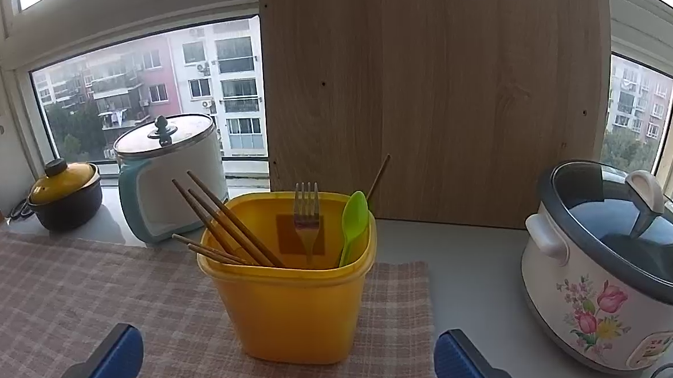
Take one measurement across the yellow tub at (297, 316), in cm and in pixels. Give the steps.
Physical size ≈ 17.0 cm
Edge pixels: (283, 361), (289, 192)
Size in pixels = √((289 − 283)² + (361 − 192)²) = 169 px
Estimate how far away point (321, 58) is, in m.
0.456
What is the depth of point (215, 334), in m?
0.386
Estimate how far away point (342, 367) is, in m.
0.335
